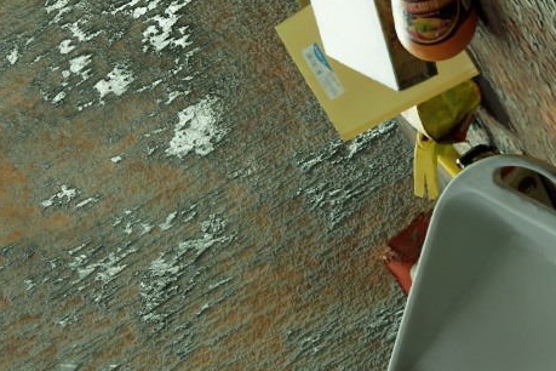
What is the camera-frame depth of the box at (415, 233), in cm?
111.4
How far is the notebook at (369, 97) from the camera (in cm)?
111.8
